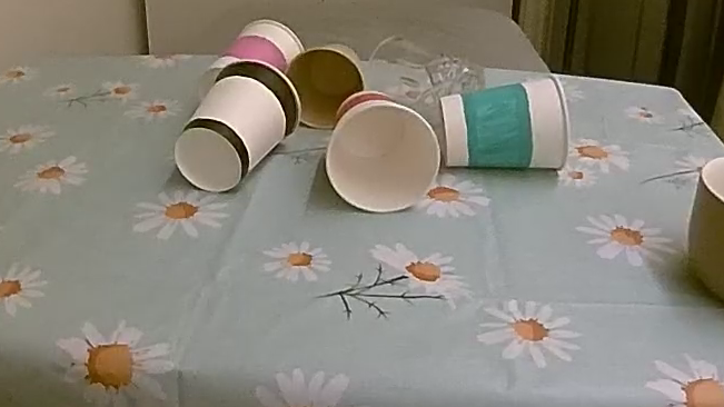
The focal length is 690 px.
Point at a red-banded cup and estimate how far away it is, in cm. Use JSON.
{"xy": [382, 157], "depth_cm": 44.6}
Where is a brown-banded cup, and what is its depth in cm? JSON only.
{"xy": [230, 139], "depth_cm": 45.7}
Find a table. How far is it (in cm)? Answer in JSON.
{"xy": [230, 301], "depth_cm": 37.6}
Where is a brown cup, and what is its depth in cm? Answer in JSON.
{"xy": [327, 79], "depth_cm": 57.5}
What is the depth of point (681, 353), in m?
0.331
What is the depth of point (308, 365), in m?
0.332
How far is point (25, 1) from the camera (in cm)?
125.9
